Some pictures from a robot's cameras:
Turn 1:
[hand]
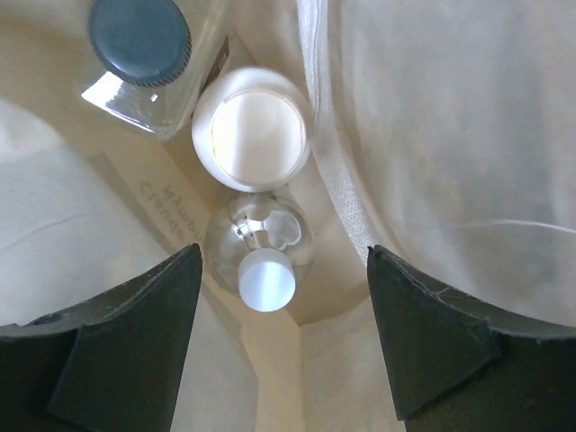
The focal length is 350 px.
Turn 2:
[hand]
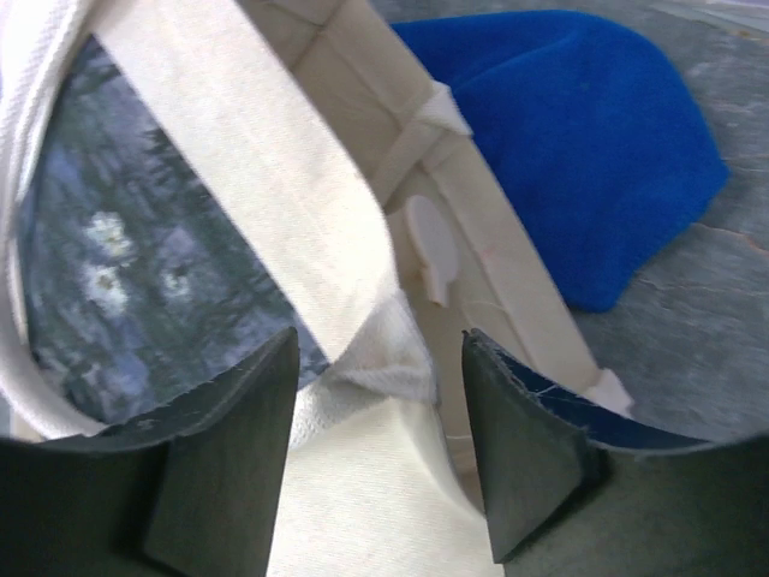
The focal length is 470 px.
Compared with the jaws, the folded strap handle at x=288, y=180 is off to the left.
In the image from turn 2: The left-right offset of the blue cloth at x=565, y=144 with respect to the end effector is 103 mm right.
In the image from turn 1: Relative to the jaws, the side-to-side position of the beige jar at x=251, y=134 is 15 mm left.
